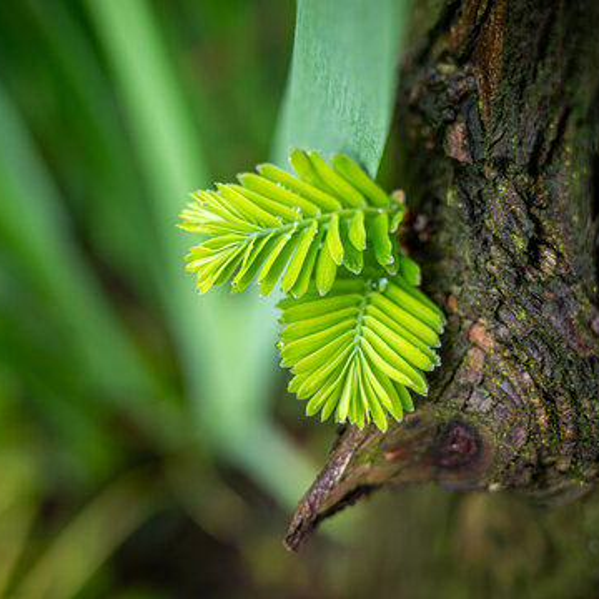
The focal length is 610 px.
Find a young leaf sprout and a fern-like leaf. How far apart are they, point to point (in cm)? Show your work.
Young leaf sprout: pixel (326, 280), depth: about 8.0 cm
Fern-like leaf: pixel (292, 227), depth: about 8.5 cm
Offset across the image: about 0.9 cm
Depth offset = 8.5 - 8.0 = 0.5 cm
Total distance = sqrt(offset across the image^2 + depth offset^2) = sqrt(0.9^2 + 0.5^2) = 1.0 cm
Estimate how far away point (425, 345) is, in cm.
8.3
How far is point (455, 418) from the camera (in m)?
0.088
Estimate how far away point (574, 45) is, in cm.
6.7
